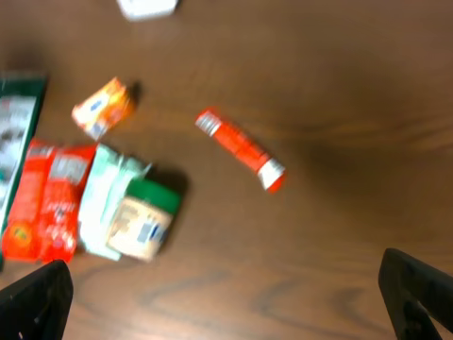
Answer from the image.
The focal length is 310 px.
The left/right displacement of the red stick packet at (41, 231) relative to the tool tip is 0.219 m to the left.
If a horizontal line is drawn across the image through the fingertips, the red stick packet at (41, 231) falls above it.
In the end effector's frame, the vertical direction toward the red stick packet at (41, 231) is down.
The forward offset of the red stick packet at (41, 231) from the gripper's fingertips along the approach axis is 0.236 m.
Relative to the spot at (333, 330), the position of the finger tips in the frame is higher.
